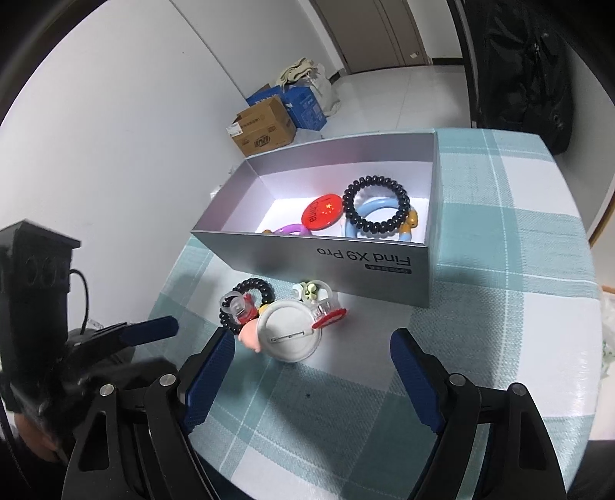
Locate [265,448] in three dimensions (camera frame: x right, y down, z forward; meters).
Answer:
(-0.032, 0.121, 0.122)

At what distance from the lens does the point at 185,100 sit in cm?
78.7

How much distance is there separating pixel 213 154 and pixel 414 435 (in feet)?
4.07

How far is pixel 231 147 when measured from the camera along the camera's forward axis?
1076mm

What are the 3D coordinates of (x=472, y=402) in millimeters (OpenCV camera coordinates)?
(50, 43, 53)

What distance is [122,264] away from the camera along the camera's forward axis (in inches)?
28.61

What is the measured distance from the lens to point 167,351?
208mm

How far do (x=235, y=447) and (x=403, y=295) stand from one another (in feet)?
0.52

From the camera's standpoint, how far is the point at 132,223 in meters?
0.74

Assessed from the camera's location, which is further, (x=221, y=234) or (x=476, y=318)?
(x=221, y=234)

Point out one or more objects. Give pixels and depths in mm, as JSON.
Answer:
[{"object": "red round badge", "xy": [321, 214], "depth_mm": 207}, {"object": "white round pin badge", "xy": [288, 334], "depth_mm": 150}, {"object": "bench", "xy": [499, 215], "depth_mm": 138}, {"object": "open grey cardboard box", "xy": [346, 265], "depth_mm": 125}]

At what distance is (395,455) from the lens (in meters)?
0.09

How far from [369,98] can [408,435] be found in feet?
5.81

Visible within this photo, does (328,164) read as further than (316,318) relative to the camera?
Yes

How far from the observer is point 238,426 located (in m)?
0.14

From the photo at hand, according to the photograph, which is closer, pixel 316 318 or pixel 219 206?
pixel 316 318

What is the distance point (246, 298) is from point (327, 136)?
1.24 m

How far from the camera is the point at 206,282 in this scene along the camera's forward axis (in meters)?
0.24
